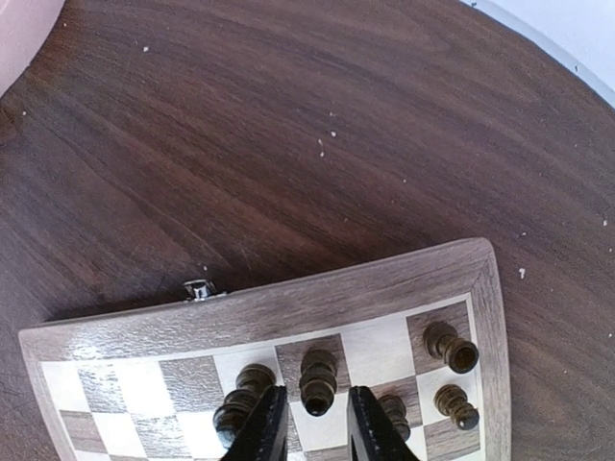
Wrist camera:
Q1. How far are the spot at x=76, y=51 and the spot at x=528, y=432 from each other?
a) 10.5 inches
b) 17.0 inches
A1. b

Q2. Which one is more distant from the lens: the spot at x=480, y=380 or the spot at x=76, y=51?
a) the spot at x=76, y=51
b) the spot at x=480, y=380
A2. a

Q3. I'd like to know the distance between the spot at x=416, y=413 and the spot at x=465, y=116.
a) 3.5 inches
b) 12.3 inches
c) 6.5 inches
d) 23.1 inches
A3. c

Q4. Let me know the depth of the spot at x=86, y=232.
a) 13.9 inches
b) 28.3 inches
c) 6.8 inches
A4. c

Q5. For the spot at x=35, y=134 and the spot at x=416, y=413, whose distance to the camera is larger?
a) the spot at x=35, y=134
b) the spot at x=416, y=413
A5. a

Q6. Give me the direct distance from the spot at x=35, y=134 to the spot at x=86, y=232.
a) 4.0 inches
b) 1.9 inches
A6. a

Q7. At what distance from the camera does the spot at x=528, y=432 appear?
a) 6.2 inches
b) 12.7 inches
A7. a

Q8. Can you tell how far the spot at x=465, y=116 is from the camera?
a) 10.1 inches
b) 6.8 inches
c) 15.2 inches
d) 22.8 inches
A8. b

